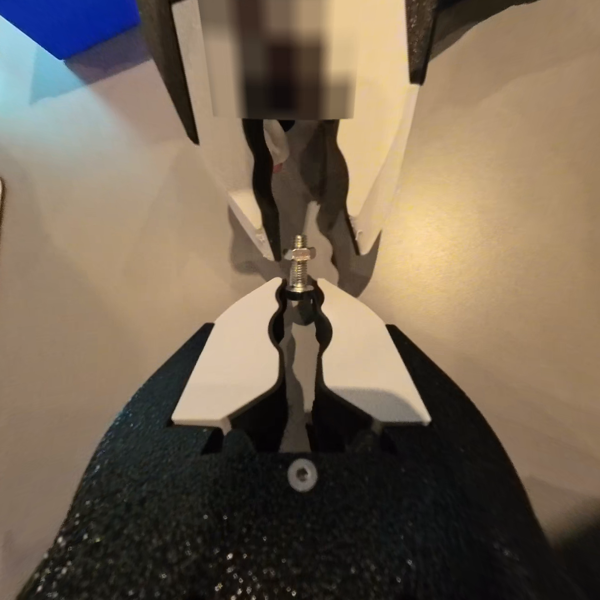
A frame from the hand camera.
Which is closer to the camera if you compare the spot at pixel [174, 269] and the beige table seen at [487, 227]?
Looking at the spot at pixel [174, 269] and the beige table seen at [487, 227], what sits nearer the lens is the beige table seen at [487, 227].
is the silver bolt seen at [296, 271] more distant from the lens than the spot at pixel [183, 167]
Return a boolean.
False
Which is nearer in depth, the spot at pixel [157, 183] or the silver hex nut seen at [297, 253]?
In this photo, of the spot at pixel [157, 183] and the silver hex nut seen at [297, 253], the one closer to the camera is the silver hex nut seen at [297, 253].
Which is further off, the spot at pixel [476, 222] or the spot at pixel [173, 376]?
Of the pair the spot at pixel [476, 222] and the spot at pixel [173, 376], the one farther out is the spot at pixel [476, 222].
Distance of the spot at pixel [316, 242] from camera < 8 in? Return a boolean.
True
